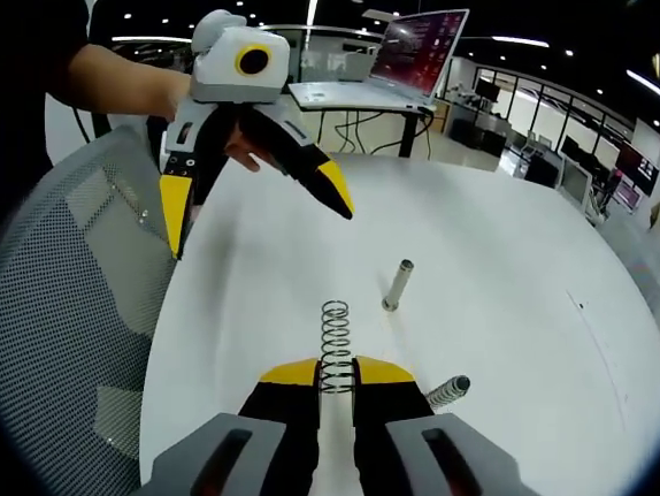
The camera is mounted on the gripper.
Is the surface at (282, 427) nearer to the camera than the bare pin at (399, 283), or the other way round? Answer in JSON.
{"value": "surface at (282, 427)"}
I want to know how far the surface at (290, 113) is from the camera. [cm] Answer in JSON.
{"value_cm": 19.0}
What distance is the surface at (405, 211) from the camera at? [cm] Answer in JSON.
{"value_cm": 36.8}
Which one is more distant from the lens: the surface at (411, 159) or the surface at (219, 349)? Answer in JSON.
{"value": "surface at (411, 159)"}
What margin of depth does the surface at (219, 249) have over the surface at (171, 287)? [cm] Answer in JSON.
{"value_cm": 5.0}
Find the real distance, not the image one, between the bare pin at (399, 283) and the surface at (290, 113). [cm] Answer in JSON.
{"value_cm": 17.8}
